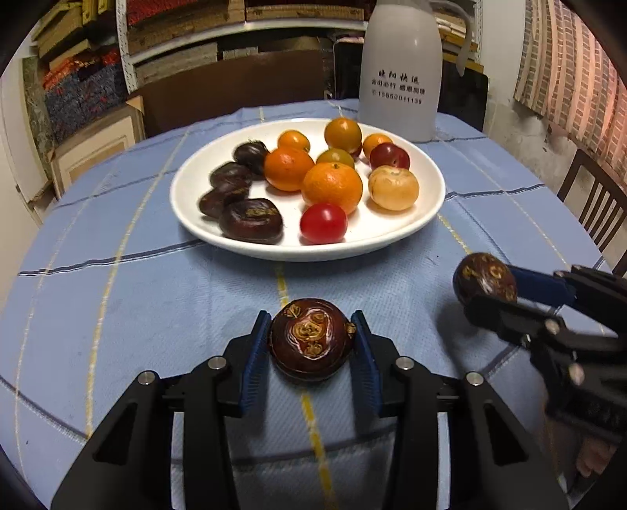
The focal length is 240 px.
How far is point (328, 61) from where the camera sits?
0.815 m

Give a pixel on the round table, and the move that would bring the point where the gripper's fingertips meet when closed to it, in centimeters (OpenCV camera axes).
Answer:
(118,294), offset (-15.9, -0.4, 2.2)

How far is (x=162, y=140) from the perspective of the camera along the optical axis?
15.59 inches

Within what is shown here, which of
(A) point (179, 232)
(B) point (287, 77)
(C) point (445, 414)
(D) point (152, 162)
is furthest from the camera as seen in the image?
(B) point (287, 77)

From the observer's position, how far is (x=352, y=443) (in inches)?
3.67

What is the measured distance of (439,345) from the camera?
4.95 inches

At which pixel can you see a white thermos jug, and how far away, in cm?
[400,71], 25.1 cm

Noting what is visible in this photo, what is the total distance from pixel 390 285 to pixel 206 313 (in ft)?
0.406

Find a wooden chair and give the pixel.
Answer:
[596,204]

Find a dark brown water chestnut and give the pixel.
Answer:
(311,339)

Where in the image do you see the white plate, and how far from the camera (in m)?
(188, 208), 0.176 m

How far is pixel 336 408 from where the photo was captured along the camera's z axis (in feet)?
0.349

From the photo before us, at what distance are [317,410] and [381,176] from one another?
16.7cm

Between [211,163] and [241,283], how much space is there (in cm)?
15.9

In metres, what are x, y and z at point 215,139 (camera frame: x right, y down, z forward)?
(-0.162, -0.204, 0.355)

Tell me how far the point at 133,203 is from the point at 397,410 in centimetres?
33.3

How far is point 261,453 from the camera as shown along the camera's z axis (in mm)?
90

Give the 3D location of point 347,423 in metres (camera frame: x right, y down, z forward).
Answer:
(0.019, 0.084, 0.101)

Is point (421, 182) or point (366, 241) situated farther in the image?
point (421, 182)

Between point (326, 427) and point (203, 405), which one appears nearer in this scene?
point (203, 405)

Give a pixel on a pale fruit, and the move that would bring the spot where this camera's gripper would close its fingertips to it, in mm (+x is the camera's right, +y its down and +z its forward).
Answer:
(393, 187), offset (65, -90, 44)

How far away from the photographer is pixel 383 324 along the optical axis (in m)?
0.138

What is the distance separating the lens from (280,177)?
0.644 ft
